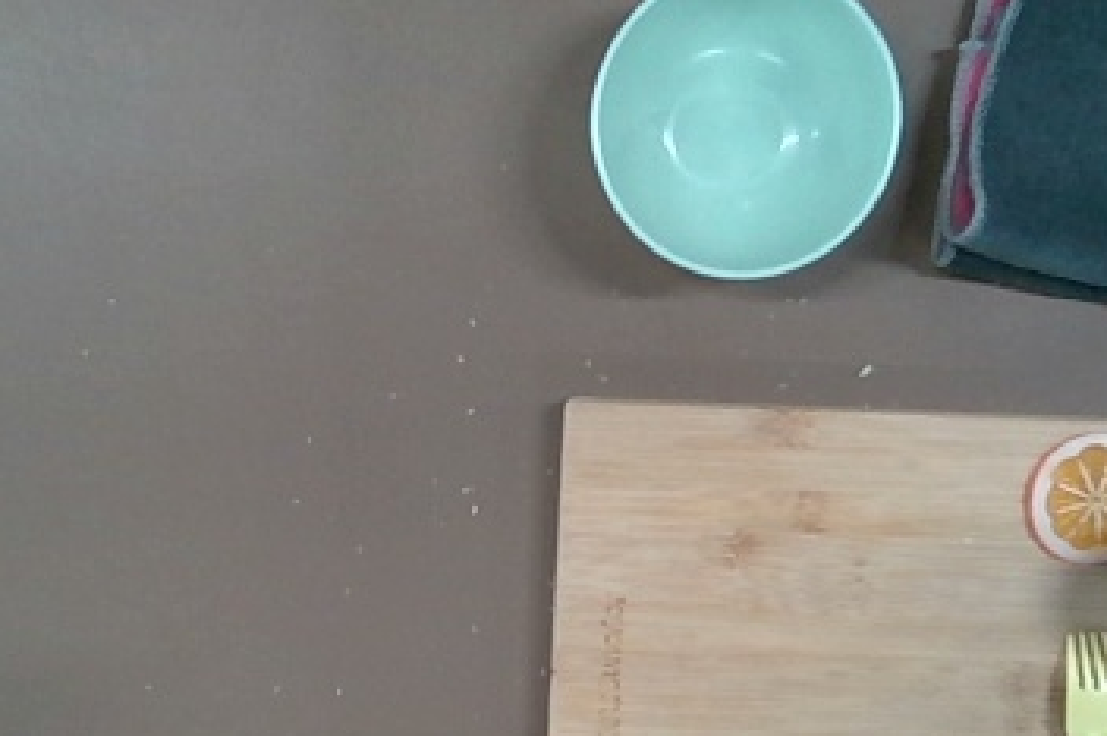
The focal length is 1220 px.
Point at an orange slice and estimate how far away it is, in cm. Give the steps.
Location: (1095, 492)
Endpoints: (1094, 435), (1094, 561)
Apparent size = 561 - 435 = 126 px
Real size ≈ 5.5 cm
Depth = focal length × real size / apparent size = 1220 × 5.5 / 126 = 53.3 cm
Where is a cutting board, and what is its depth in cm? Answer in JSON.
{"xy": [816, 611], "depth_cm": 54.1}
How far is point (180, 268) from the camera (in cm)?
53.5
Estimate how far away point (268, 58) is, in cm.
51.8
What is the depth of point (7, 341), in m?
0.544
